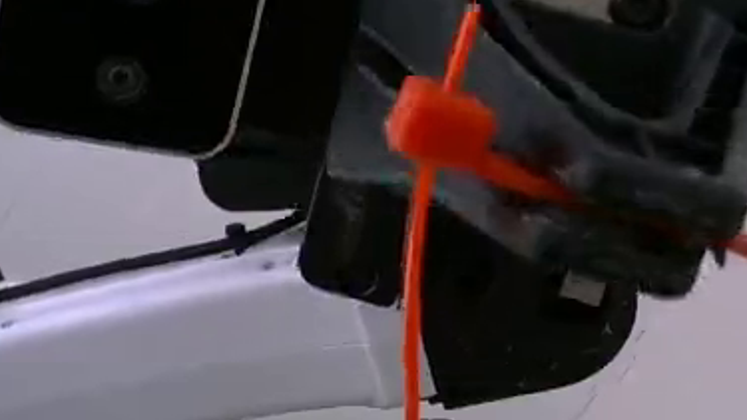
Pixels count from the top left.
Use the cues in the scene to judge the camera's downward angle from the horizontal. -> Approx. 5 degrees.
